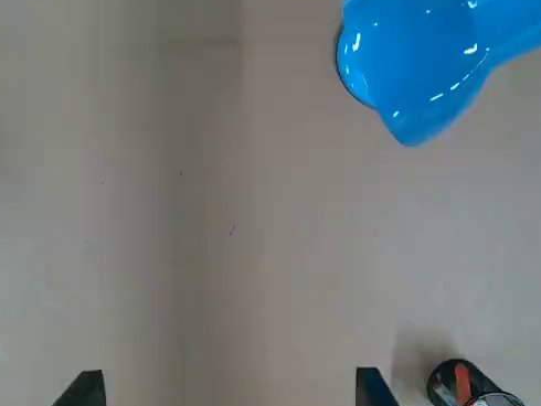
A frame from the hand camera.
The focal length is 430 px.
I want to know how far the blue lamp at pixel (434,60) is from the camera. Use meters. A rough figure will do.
Around 0.24 meters.

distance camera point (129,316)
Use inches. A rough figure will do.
Around 22 inches.

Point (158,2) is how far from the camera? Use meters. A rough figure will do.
Estimated at 0.54 meters.

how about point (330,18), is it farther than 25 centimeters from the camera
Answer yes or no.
Yes.

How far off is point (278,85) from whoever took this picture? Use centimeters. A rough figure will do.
55 centimeters or so.

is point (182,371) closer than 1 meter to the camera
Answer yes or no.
Yes.

